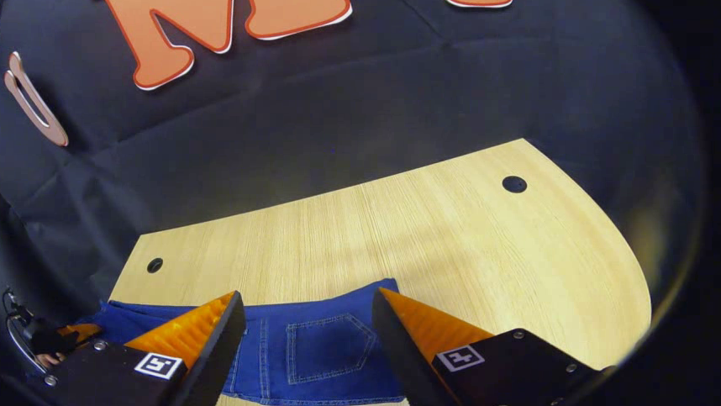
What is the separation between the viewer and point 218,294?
1.384ft

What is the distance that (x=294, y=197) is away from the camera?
56.3 cm

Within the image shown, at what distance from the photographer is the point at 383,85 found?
1.283ft

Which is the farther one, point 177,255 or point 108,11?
point 177,255

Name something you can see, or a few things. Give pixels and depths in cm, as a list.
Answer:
- jeans (305,350): 30.2 cm
- table (431,241): 42.8 cm

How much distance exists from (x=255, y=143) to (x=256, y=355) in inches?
15.50

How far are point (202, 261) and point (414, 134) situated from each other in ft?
1.720

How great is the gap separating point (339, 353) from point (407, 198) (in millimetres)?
331

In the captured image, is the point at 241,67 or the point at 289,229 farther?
the point at 289,229

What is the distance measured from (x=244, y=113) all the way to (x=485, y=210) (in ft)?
1.481

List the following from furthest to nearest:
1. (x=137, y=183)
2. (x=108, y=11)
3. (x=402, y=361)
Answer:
(x=137, y=183) → (x=108, y=11) → (x=402, y=361)

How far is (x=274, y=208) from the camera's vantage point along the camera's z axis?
0.573 meters

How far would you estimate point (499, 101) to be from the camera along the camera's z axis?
0.457 metres

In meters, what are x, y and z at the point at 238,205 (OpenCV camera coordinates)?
(-0.269, 0.010, 0.551)

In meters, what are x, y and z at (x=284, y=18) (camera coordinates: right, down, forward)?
(-0.087, -0.281, 0.272)

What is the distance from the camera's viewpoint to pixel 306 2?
25.9cm

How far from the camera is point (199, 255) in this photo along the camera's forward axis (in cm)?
50.3

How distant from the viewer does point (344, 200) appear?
21.55 inches
